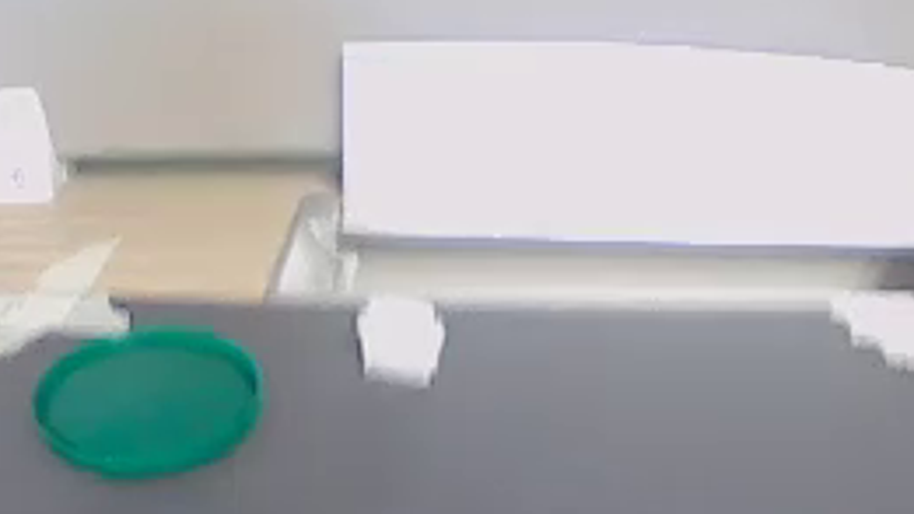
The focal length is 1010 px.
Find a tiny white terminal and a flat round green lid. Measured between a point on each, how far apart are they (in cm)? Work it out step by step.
Tiny white terminal: pixel (397, 344), depth ≈ 36.3 cm
Flat round green lid: pixel (148, 403), depth ≈ 32.5 cm
Difference in the image plane ≈ 8.7 cm
Depth difference = 36.3 - 32.5 = 3.8 cm
Total distance = √(difference in the image plane² + depth difference²) = √(8.7² + 3.8²) = 9.5 cm
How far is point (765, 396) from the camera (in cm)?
34.4
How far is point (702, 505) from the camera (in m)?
0.289
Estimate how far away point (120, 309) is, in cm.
38.9
